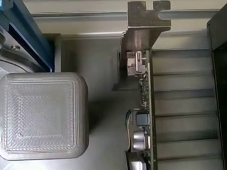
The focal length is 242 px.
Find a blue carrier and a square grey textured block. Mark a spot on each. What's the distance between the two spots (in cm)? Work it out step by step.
Blue carrier: at (17, 14), depth ≈ 11.2 cm
Square grey textured block: at (43, 116), depth ≈ 7.6 cm
Difference in the image plane ≈ 5.1 cm
Depth difference = 11.2 - 7.6 = 3.6 cm
Distance = √(difference in the image plane² + depth difference²) = √(5.1² + 3.6²) = 6.2 cm
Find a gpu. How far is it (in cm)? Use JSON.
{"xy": [146, 126], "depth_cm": 14.3}
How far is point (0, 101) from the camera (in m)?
0.078
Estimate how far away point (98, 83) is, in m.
0.221
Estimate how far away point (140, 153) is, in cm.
14.8
